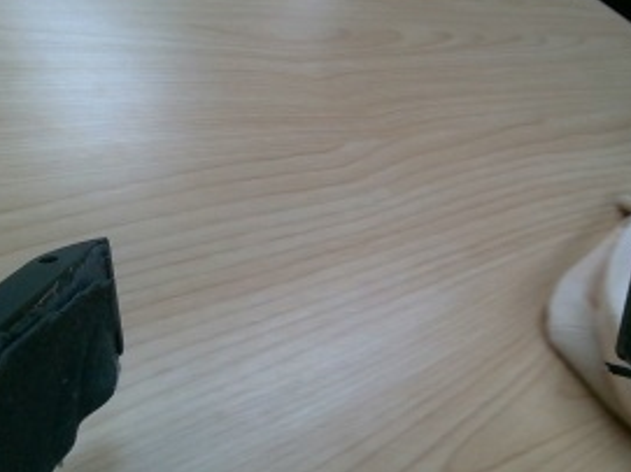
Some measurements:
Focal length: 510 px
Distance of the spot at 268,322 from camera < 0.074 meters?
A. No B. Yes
A.
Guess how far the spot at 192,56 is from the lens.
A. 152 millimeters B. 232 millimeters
B.
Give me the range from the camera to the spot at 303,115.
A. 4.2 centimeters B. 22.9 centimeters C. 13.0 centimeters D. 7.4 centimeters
B.
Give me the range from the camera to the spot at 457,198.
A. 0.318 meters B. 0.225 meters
B.
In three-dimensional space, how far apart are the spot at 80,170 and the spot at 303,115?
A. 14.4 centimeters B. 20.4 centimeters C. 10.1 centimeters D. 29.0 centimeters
C.
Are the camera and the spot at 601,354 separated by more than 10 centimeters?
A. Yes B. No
A.
